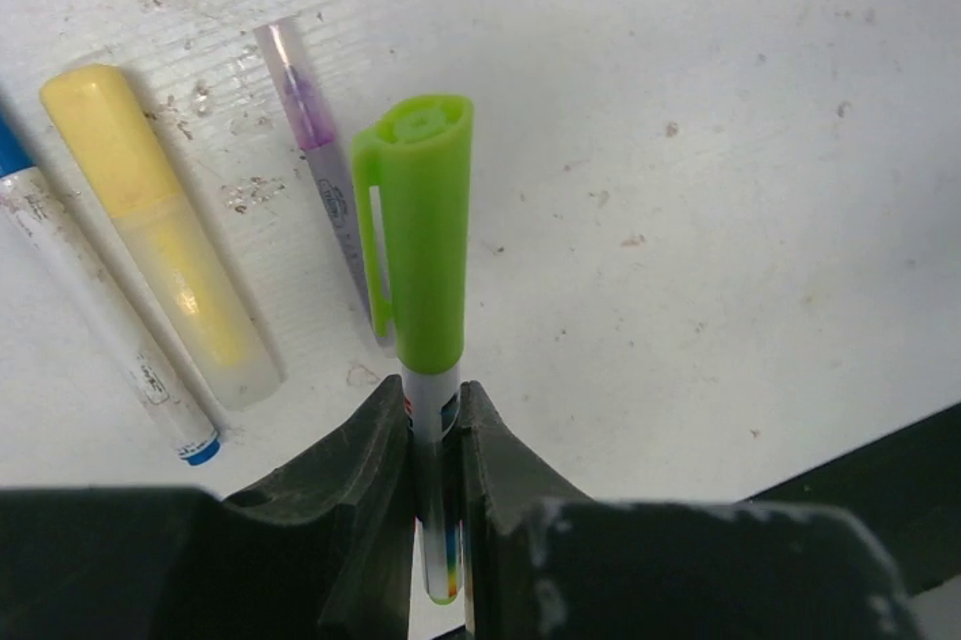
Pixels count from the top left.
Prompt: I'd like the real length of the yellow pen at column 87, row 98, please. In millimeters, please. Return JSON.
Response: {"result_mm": 120}

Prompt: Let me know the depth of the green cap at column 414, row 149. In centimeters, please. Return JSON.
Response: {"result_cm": 6.4}

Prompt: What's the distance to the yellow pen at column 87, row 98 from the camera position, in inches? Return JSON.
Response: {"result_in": 6.6}

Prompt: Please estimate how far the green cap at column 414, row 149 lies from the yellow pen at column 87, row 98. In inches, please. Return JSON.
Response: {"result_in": 6.0}

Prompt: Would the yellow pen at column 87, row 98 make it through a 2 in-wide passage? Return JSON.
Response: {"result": true}

